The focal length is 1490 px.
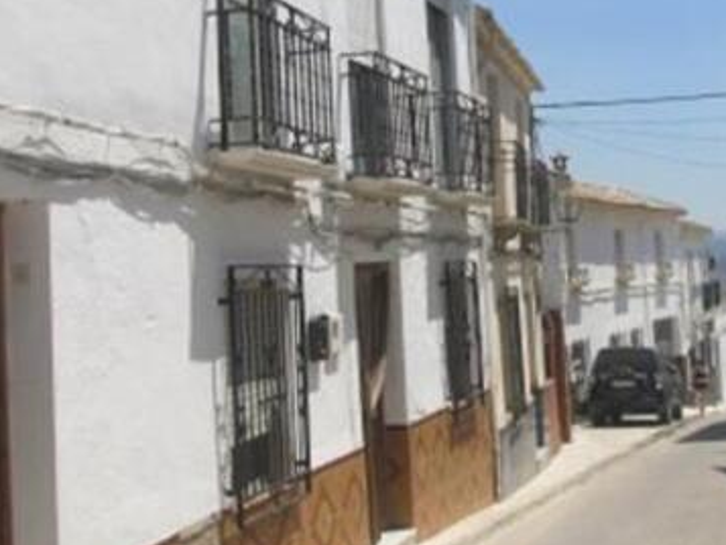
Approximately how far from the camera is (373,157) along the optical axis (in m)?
12.1

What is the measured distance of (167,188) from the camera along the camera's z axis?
8508 millimetres

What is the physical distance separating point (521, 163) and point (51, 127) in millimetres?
15267

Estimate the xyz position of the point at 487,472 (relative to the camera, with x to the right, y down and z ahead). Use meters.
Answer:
(1.38, 2.20, 16.61)

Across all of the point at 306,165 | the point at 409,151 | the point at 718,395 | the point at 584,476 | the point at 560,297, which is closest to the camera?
the point at 306,165

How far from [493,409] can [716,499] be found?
107 inches

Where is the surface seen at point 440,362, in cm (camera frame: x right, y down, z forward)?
(77, 89, 1475)

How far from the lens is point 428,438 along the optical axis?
46.5 feet

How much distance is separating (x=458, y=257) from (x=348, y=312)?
145 inches

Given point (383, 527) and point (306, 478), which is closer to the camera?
point (306, 478)

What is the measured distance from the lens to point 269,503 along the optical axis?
32.3 feet

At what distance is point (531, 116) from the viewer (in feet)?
86.9

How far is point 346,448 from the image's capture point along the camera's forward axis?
11596 millimetres

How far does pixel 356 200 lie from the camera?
1206 cm

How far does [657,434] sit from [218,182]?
70.9 feet

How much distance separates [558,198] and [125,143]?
22.3 metres

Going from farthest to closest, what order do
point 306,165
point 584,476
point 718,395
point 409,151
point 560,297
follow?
1. point 718,395
2. point 560,297
3. point 584,476
4. point 409,151
5. point 306,165

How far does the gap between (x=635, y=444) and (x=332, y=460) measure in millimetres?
16146

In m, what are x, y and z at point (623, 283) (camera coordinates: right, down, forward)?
(7.07, 0.32, 40.14)

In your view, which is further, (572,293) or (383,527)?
(572,293)

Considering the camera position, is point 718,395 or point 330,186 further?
point 718,395

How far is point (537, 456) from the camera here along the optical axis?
20981mm

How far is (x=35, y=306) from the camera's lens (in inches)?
285
